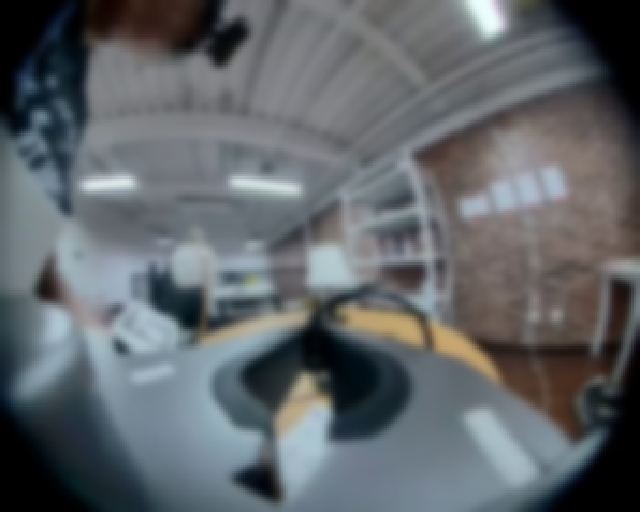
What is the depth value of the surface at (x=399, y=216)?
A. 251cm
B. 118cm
B.
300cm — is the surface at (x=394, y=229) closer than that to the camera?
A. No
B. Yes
B.
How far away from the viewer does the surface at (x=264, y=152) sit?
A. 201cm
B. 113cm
A.
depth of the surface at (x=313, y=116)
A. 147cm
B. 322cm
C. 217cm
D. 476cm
A.
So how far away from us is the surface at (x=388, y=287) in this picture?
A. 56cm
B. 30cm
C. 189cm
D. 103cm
C.
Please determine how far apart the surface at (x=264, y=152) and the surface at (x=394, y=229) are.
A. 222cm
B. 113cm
A.
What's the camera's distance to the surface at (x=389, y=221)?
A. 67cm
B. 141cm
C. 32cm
B.
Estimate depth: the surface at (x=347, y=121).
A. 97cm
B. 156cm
B.
